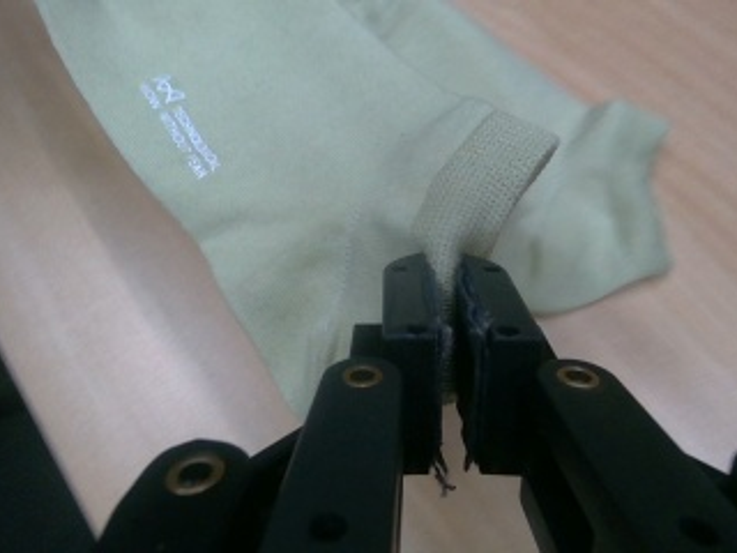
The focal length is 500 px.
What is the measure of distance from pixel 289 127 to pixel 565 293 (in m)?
0.12

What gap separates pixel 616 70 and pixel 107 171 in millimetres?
226

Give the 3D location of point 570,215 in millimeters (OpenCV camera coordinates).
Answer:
(80, -24, 196)

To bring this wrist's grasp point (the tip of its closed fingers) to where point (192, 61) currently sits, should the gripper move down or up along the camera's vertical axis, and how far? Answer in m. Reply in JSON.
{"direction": "up", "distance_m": 0.077}

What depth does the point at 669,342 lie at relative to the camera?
0.578 ft

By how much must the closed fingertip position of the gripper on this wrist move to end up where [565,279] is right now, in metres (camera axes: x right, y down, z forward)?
(0.061, -0.005, 0.074)

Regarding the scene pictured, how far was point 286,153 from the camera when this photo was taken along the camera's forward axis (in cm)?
14.7

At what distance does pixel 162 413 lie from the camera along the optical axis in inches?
6.90

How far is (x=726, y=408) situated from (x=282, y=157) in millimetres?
171

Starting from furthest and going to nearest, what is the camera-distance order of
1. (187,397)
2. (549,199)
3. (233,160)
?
(549,199) → (187,397) → (233,160)

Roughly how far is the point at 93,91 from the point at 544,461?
172 millimetres

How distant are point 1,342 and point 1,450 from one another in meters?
0.05

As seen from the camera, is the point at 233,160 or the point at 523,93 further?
the point at 523,93

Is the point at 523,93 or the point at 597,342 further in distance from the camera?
the point at 523,93

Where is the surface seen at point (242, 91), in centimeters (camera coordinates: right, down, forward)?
(-3.9, -5.8, 15.9)

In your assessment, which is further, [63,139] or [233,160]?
[63,139]

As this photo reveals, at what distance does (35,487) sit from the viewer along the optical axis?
198mm

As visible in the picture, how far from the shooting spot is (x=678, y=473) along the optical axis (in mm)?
51

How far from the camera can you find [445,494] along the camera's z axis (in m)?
0.16

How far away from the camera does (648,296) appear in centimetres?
18.2

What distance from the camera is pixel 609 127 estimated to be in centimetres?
20.9

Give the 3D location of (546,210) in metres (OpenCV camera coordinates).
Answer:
(0.072, -0.026, 0.197)

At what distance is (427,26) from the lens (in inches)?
9.18

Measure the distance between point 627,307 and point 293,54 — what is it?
148mm

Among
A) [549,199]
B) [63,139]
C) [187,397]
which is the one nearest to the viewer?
[187,397]

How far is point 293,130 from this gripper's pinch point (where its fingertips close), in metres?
0.07

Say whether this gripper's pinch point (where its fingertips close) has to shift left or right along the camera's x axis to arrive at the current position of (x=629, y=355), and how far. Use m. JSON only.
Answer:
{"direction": "right", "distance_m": 0.080}
